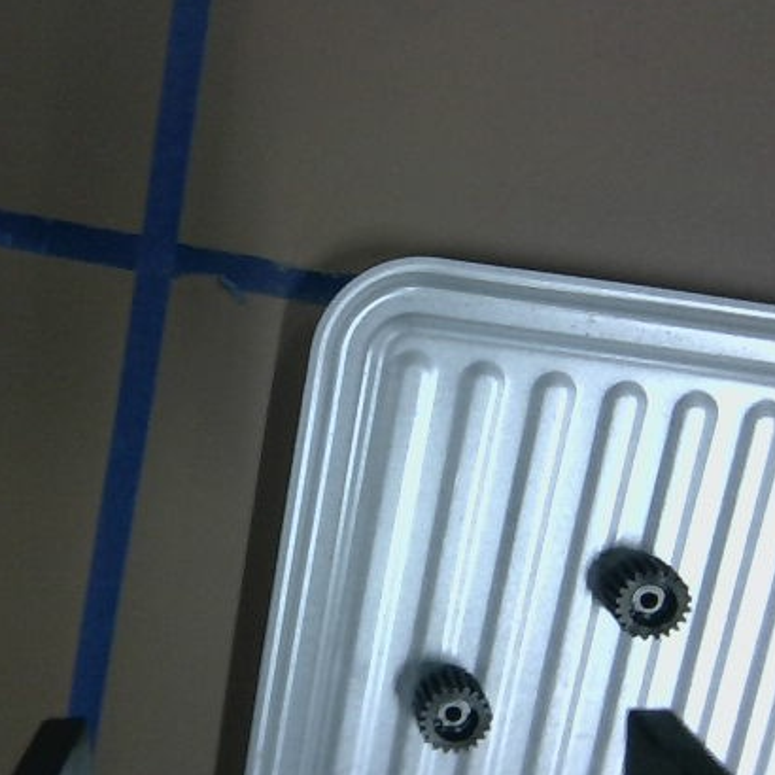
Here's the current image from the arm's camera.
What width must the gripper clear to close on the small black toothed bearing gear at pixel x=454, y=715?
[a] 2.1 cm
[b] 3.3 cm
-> a
